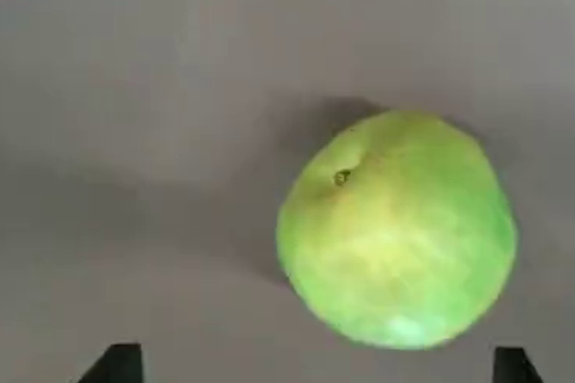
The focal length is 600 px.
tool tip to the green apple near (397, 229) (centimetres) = 4.7
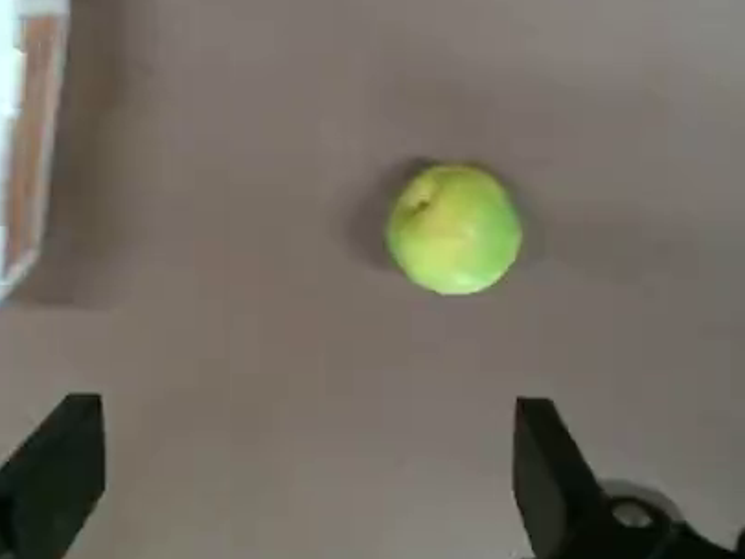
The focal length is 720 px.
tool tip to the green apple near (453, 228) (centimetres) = 28.2
